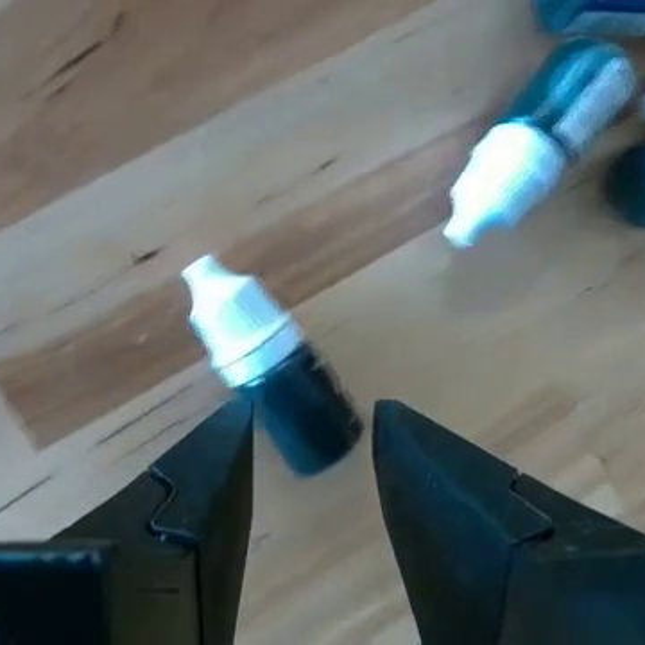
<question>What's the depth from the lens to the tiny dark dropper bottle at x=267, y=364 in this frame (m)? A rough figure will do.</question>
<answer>0.11 m.</answer>
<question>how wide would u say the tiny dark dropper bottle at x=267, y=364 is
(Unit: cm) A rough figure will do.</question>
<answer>2 cm.</answer>
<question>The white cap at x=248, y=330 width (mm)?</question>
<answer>17 mm.</answer>
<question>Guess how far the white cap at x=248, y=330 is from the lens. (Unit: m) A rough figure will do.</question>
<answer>0.11 m.</answer>
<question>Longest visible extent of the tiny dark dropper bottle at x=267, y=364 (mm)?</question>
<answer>51 mm.</answer>
